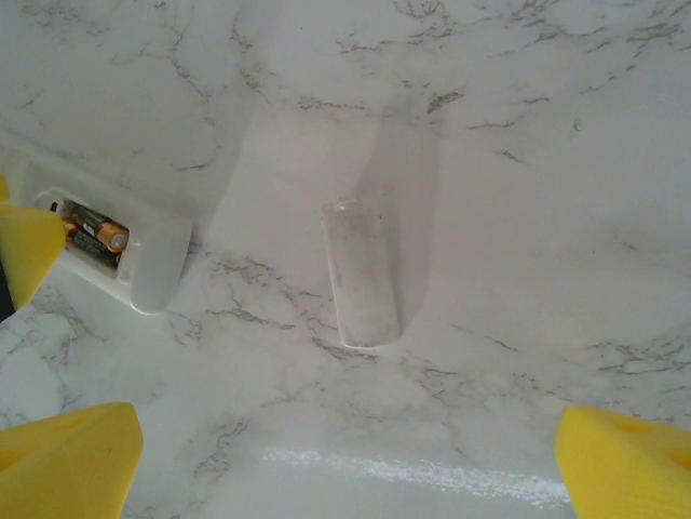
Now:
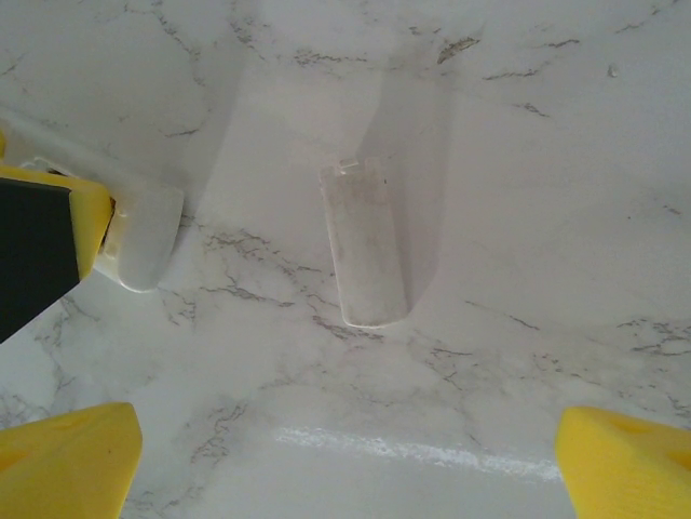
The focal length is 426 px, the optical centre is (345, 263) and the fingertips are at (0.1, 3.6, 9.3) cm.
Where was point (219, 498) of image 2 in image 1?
[220, 512]
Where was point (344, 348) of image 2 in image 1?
[342, 368]
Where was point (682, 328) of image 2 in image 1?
[641, 350]
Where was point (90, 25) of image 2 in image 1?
[107, 66]
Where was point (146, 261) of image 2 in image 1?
[155, 285]
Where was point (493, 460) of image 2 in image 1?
[478, 471]
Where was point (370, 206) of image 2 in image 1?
[366, 238]
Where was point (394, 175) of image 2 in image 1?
[388, 211]
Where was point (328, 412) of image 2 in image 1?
[326, 427]
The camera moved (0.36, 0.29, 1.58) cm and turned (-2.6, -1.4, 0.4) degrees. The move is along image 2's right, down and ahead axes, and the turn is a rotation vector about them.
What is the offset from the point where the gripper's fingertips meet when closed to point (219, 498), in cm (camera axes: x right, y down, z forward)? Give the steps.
Match in image 1: (220, 512)
Lens distortion: small
Corrected for the turn = (220, 512) rotated by (2.6, 1.4, -0.4) degrees = (236, 486)
Shift in x = 236 − 219 = 17 px
Pixels from centre = 236 − 345 = -109 px
Depth = (focal length × move right − pixels from centre × move ahead) / shift = (426 × 0.36 − (-109) × 1.58) / 17 = (153.36 − (-172.22)) / 17 = 325.58 / 17 = 19.2 cm
Right of the camera ≈ -5.7 cm
Down from the camera ≈ 10.8 cm
From the fingertips = (right, down, depth) − fingertips = (-5.7, 10.8, 19.2) − (0.1, 3.6, 9.3) = (-5.8, 7.2, 9.9) cm
Between the fingers? no
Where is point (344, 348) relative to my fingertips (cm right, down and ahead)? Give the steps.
Match in image 1: (342, 368)
Lens distortion: small
Corrected for the turn = (342, 368) rotated by (2.6, 1.4, -0.4) degrees = (353, 348)
Shift in x = 353 − 344 = 9 px, too small to triangulate
Depth by eye ≈ 16.6 cm
Right of the camera = (x − centre x) × depth / focal length = (344 − 345) × 16.6 / 426 = 0.0 cm
Down from the camera = (y − centre y) × depth / focal length = (348 − 263) × 16.6 / 426 = 3.3 cm
From the fingertips = (right, down, depth) − fingertips = (0.0, 3.3, 16.6) − (0.1, 3.6, 9.3) = (-0.1, -0.3, 7.3) cm
Between the fingers? no
